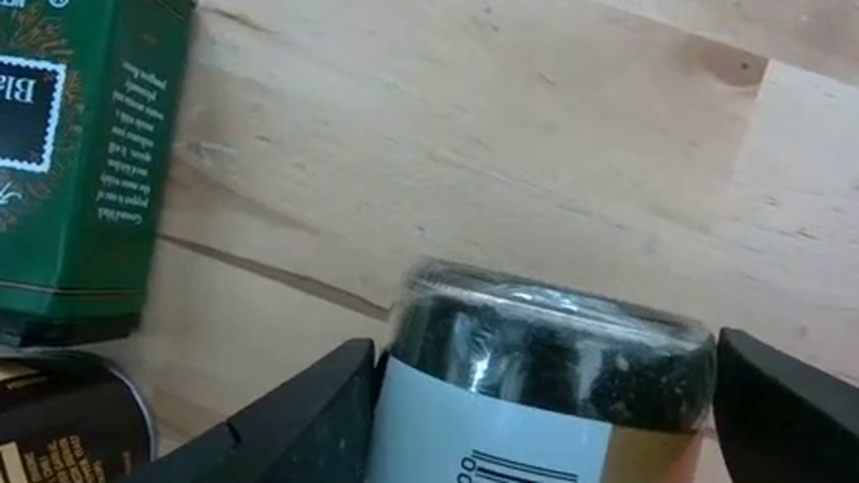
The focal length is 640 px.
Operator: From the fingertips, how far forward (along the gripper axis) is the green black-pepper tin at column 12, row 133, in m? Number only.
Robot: 0.021
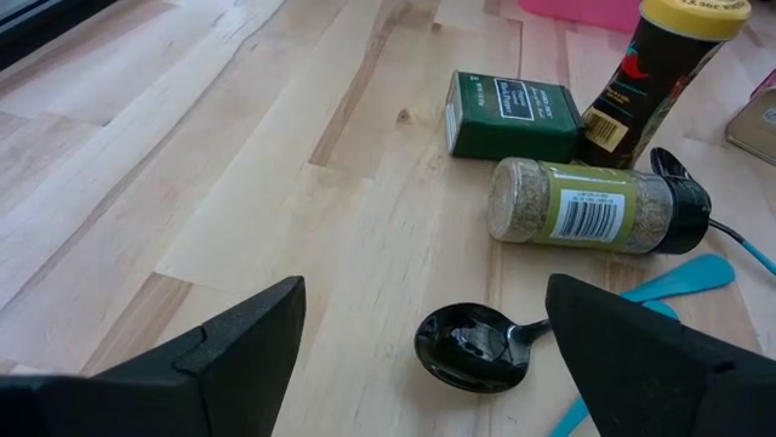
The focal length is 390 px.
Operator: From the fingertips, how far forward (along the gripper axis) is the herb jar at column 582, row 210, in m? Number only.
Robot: 0.088
